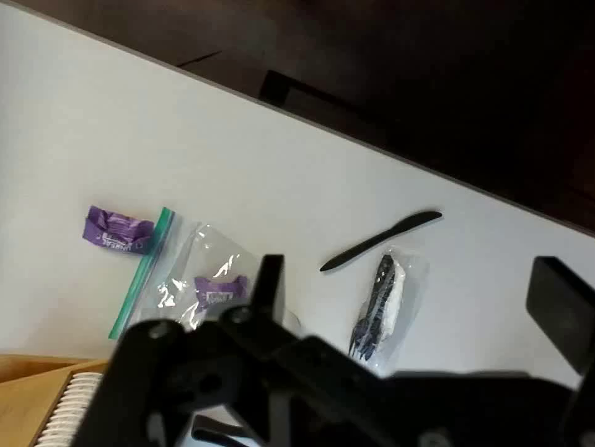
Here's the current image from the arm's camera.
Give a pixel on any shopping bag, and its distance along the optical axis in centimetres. I can't spot any shopping bag.
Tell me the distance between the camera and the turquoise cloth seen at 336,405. I can't answer that: there isn't a turquoise cloth in the photo.
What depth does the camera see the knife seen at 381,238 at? 55.2 centimeters
